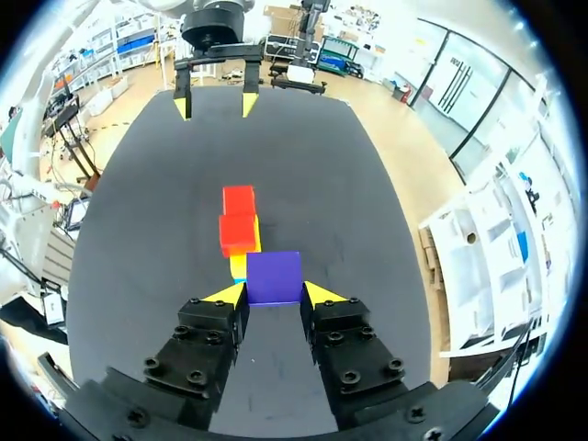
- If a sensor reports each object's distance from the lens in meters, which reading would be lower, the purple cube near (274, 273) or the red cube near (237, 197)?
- the purple cube
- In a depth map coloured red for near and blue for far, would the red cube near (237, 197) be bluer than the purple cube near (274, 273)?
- yes
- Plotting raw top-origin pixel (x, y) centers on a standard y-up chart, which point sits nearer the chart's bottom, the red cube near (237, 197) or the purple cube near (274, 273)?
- the red cube
